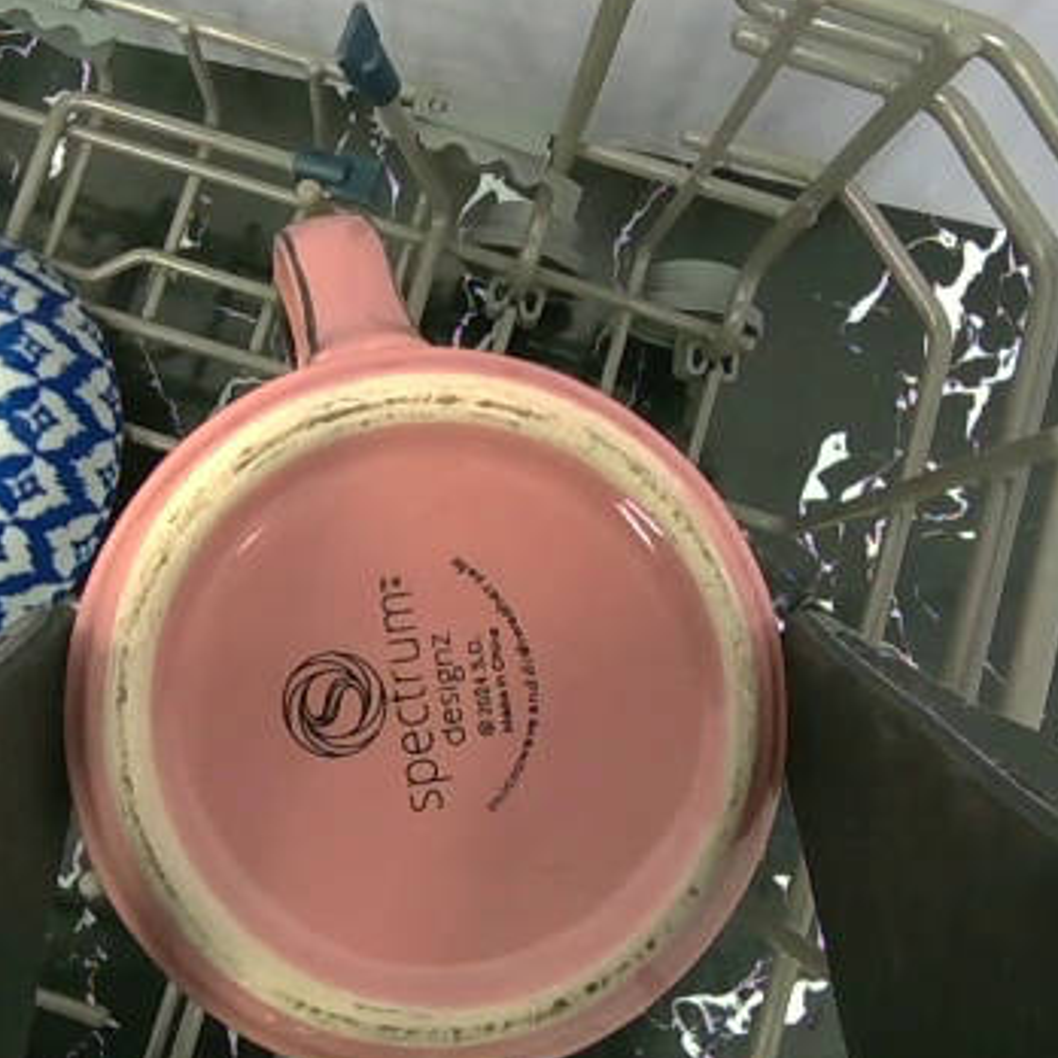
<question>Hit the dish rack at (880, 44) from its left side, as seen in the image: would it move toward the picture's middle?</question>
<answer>no</answer>
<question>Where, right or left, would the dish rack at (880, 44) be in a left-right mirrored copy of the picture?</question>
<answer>left</answer>
